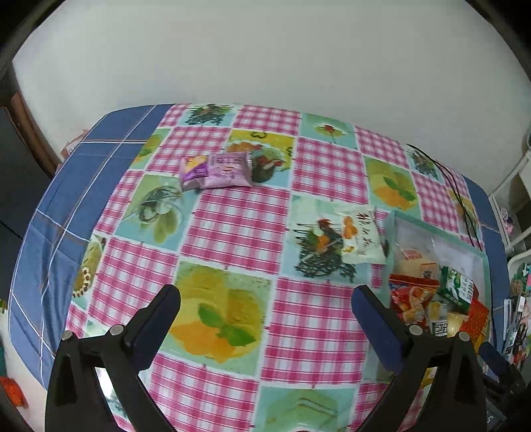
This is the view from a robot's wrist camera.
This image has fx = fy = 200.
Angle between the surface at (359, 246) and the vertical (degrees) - 78 degrees
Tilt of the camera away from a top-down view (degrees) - 30 degrees
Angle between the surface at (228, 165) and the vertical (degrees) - 79 degrees
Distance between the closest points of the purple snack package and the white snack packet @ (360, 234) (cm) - 11.7 centimeters
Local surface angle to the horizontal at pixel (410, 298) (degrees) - 50 degrees
